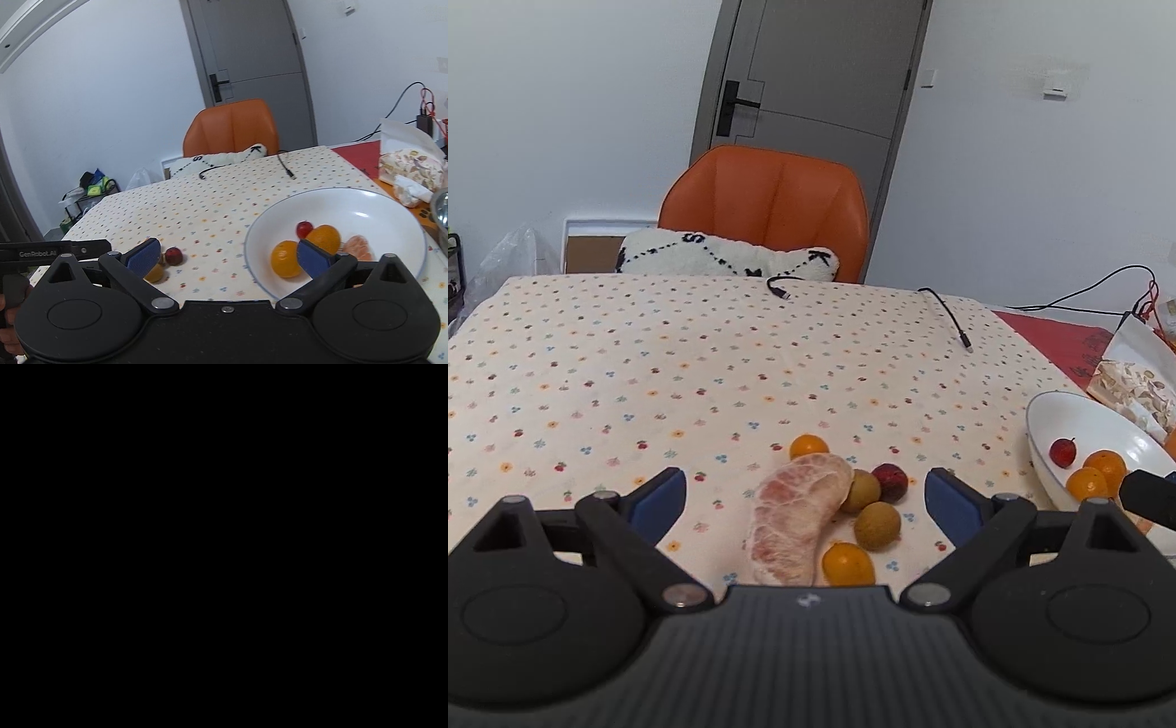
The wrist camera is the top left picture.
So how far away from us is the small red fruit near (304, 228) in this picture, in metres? That's 0.250 m.
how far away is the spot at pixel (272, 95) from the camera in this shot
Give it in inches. Roughly 65.3 in from the viewpoint.
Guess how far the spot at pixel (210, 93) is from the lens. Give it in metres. Close to 1.650 m.
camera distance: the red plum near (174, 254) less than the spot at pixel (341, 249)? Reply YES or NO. NO
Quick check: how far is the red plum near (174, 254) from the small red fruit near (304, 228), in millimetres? ~173 mm
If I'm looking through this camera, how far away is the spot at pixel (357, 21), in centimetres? Maybe 69.3 cm.
